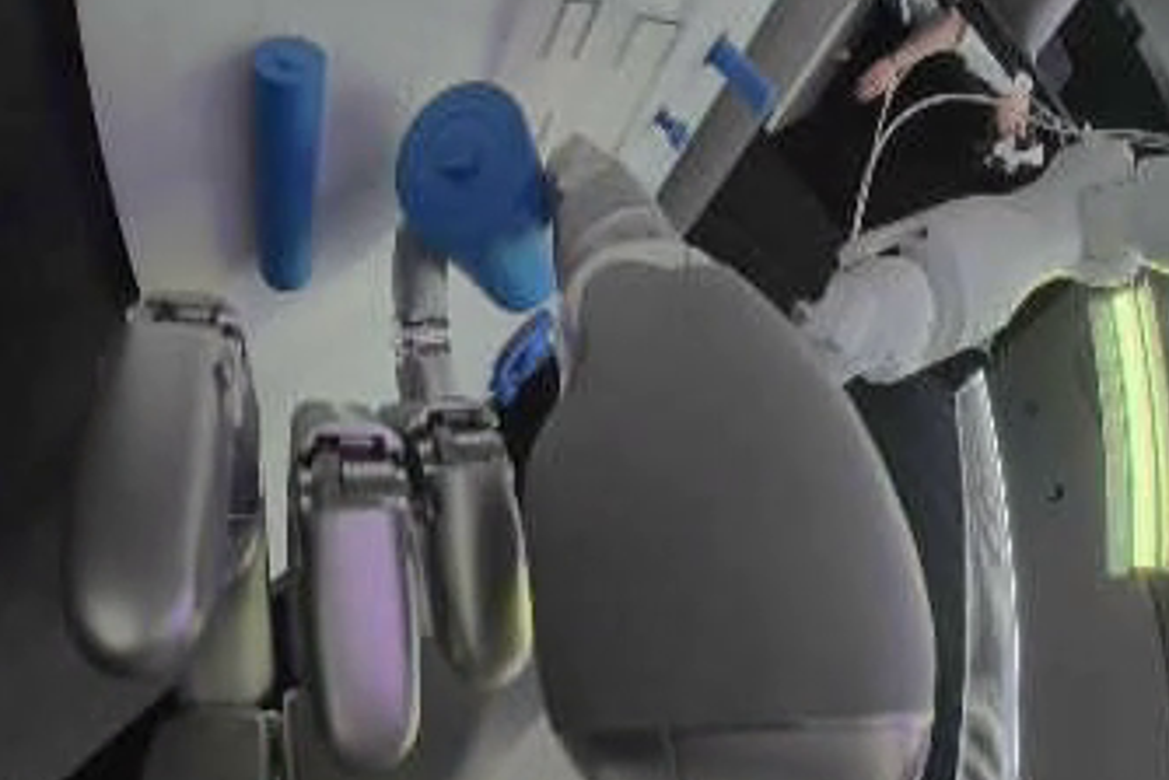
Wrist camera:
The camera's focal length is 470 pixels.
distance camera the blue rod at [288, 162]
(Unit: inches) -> 3.3 inches
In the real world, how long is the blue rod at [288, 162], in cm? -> 4.8 centimeters
